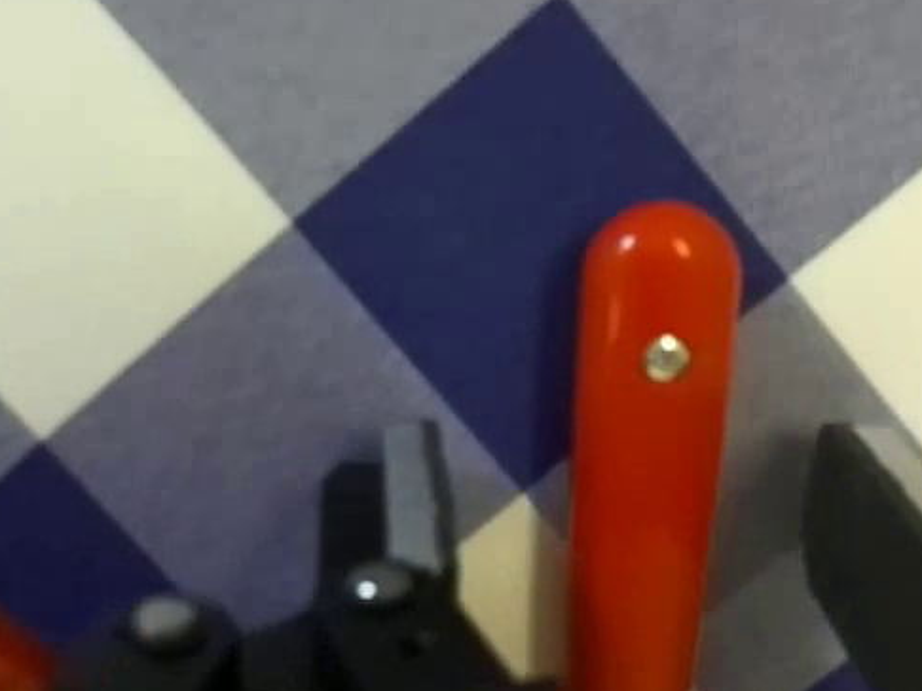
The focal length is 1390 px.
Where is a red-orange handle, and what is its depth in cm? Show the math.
Pixel: (655, 308)
Edge pixels: (571, 490), (714, 507)
Apparent span = sqrt((714 - 571)^2 + (507 - 490)^2) = 144 px
True span: about 1.7 cm
Distance from the camera = focal length * true span / apparent span = 1390 * 1.7 / 144 = 16.4 cm
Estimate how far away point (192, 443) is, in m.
0.174
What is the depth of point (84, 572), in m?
0.178
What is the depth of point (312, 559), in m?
0.178
